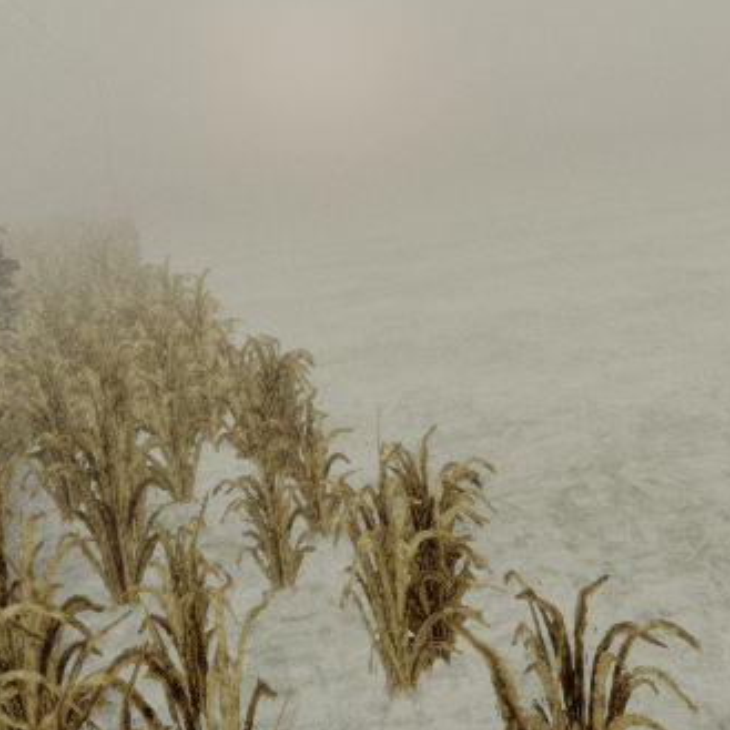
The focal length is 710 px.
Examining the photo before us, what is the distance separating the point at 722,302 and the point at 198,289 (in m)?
8.36

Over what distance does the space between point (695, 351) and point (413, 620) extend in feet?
21.6

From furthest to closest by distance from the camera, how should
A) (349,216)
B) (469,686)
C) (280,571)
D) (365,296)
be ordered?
(349,216)
(365,296)
(280,571)
(469,686)

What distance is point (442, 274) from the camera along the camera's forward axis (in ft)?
56.9

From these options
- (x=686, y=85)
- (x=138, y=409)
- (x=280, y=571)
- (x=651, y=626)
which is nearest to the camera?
(x=651, y=626)

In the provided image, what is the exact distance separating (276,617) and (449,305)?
946 centimetres

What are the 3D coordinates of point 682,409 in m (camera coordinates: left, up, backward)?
(-3.46, -0.44, -7.75)

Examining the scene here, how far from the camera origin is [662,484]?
6.35 m

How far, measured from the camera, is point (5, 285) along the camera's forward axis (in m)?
13.9

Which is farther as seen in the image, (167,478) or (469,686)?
(167,478)

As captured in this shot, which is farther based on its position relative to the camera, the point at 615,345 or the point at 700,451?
the point at 615,345

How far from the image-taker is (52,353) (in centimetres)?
984

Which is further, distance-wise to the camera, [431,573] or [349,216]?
[349,216]

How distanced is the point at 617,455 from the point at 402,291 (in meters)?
9.54

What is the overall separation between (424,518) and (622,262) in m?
12.7

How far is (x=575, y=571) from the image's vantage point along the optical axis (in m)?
5.40

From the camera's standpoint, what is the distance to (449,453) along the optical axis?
24.9ft

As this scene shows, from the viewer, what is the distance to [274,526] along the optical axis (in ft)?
17.6

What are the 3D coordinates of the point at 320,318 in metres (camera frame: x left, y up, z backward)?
(0.90, 1.04, -14.69)

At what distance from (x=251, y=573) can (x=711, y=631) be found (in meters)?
3.37

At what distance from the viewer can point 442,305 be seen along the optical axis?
46.5 ft

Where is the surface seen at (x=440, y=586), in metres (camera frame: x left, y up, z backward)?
(-0.44, -1.24, -4.26)
